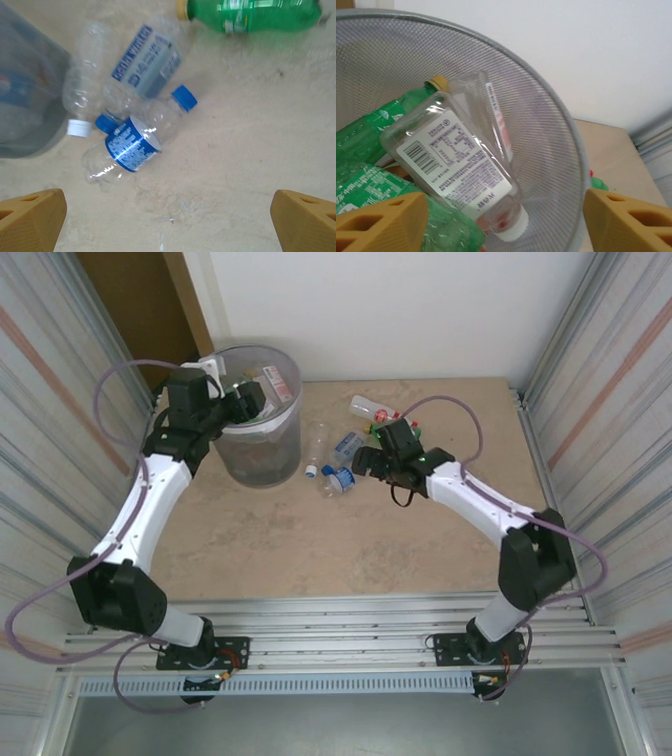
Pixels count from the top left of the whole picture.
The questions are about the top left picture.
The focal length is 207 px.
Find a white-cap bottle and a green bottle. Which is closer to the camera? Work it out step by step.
White-cap bottle: at (78, 100), depth ≈ 27.8 cm
Green bottle: at (252, 10), depth ≈ 22.1 cm
Compare the depths: 22.1 < 27.8
Answer: green bottle
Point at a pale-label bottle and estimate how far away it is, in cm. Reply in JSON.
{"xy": [152, 63], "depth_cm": 24.4}
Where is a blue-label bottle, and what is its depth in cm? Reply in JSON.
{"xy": [131, 144], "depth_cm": 22.5}
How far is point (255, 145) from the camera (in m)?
0.24
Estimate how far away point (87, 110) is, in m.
0.28
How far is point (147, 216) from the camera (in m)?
0.26
